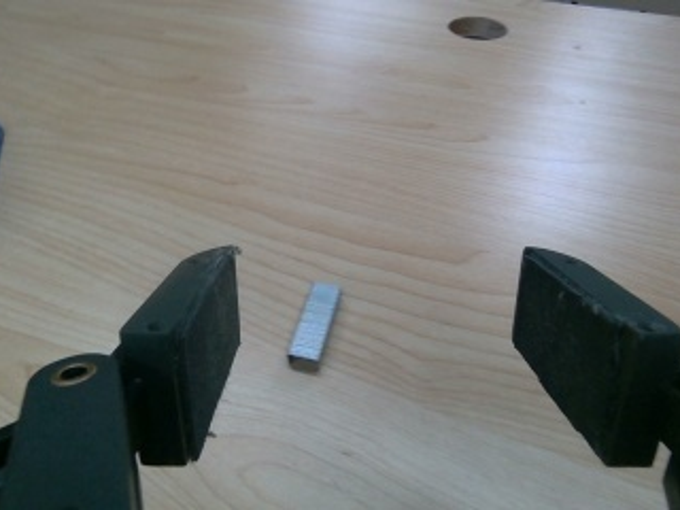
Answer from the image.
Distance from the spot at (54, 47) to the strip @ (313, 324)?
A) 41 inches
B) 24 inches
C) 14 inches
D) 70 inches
C
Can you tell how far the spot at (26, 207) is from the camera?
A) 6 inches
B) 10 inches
B
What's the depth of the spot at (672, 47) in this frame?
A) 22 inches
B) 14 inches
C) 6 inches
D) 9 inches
B
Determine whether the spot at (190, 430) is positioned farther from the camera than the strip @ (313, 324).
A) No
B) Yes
A
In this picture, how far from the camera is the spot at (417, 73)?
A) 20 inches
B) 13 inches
B
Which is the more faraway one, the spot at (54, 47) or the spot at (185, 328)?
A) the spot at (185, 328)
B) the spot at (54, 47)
B
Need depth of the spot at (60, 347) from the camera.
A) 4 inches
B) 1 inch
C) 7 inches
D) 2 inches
C
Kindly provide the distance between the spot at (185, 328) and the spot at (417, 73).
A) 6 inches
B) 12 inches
B
